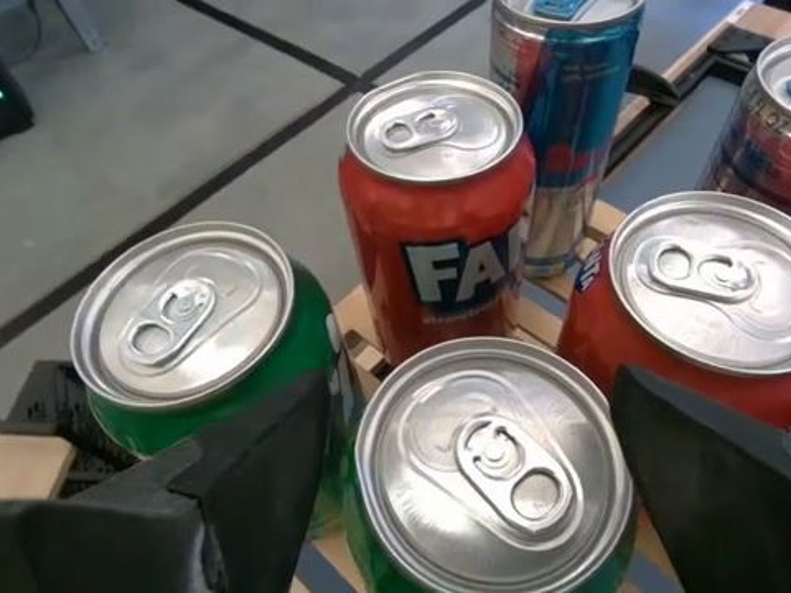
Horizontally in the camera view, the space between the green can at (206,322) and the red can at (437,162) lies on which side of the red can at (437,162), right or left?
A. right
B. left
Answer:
B
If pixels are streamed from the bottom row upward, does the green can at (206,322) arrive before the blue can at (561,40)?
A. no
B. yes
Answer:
B
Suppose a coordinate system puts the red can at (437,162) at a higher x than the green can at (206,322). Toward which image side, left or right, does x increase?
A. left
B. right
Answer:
B
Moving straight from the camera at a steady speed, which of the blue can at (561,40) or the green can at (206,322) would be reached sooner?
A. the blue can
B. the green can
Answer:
B
